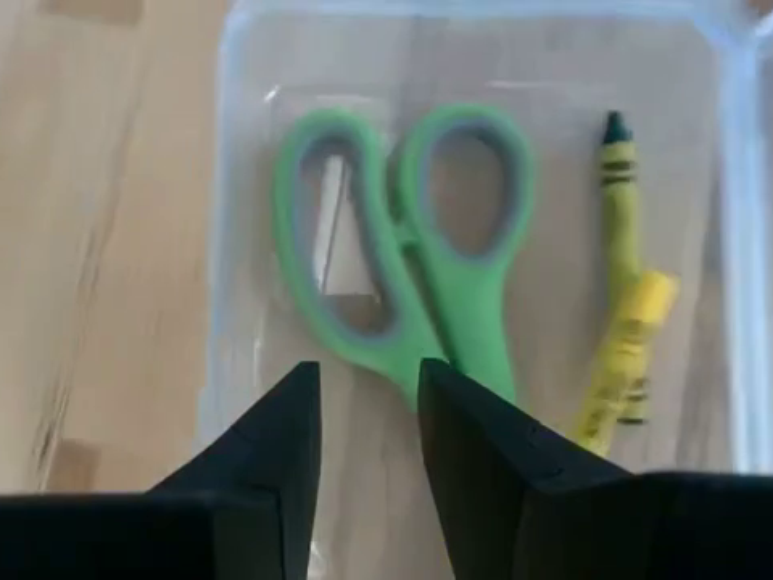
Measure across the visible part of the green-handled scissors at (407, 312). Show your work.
Actual size ≈ 7.3 cm
Edges: (400, 145), (411, 407)
Size in the image = sqrt((411 - 400)^2 + (407 - 145)^2) = 262 px
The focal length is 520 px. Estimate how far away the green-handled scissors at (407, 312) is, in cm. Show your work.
Depth = focal length * actual size / size in the image = 520 * 7.3 / 262 = 14.5 cm
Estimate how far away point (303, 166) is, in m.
0.15
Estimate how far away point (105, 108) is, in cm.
14.9
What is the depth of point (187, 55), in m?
0.15
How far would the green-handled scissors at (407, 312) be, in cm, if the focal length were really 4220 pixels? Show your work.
Depth = focal length * actual size / size in the image = 4220 * 7.3 / 262 = 117.6 cm
